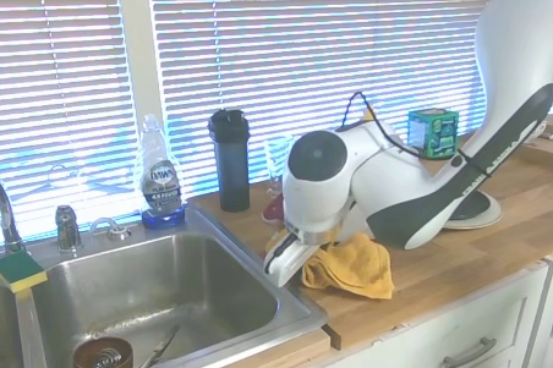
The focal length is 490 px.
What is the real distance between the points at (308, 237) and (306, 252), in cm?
7.1
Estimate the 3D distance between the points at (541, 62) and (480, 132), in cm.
9.0
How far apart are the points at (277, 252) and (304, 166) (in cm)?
16.5
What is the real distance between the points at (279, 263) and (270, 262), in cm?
1.5
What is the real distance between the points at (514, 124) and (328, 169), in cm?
20.5
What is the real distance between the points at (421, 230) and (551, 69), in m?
0.219
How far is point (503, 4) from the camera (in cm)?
52.0
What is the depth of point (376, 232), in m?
0.614
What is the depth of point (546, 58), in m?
0.508
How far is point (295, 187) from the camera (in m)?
0.596
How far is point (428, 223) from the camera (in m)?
0.582
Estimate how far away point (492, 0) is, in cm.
53.7
